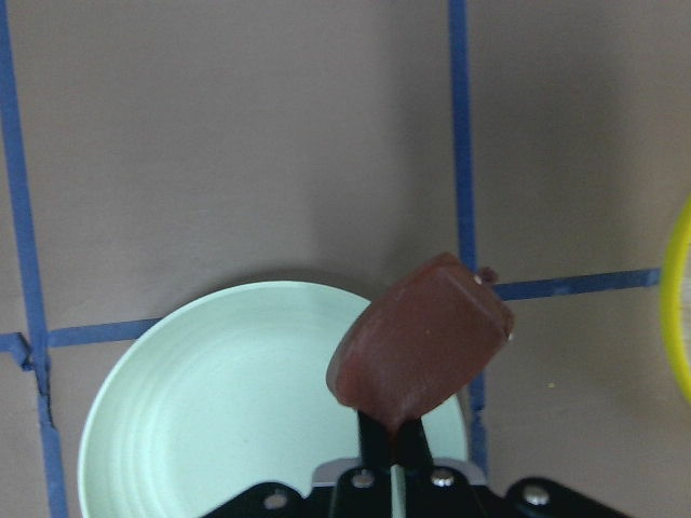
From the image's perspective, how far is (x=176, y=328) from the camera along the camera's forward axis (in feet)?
0.837

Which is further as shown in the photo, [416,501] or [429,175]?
[429,175]

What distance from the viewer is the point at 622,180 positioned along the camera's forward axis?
0.283m

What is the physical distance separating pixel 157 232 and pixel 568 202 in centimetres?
22.8

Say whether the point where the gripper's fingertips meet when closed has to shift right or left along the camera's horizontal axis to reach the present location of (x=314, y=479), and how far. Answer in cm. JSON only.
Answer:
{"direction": "left", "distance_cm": 2.1}

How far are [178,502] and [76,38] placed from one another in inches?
10.01

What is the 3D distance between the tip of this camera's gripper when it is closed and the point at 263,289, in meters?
0.117

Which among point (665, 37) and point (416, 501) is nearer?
point (416, 501)

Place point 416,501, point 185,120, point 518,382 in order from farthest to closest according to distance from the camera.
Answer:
point 518,382, point 185,120, point 416,501

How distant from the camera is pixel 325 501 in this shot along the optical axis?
114mm

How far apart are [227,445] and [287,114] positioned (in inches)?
7.23

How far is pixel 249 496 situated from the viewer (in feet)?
0.352

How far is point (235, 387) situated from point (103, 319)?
8.1cm

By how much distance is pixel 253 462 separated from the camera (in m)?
0.278

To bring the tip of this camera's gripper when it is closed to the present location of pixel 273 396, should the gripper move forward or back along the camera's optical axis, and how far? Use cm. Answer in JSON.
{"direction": "forward", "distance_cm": 11.6}

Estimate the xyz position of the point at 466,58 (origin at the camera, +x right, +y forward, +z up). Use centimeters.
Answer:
(6.5, 27.2, 11.0)

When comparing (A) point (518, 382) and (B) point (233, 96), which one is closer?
(B) point (233, 96)

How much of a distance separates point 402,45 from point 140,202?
164mm

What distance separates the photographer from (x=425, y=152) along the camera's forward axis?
0.903ft

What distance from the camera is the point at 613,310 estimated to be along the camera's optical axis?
28.9cm

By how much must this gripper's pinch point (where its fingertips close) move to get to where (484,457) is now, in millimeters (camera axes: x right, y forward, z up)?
(67, 131, -57)

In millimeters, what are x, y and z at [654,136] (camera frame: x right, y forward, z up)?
(173, 282, 70)

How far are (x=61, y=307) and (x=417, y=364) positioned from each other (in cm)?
21.1

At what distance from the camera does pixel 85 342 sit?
27.2cm

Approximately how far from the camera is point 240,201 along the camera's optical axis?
0.890 ft

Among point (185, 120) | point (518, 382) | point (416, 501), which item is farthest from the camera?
point (518, 382)

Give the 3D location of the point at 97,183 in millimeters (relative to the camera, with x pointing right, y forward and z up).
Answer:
(-133, 266, 41)
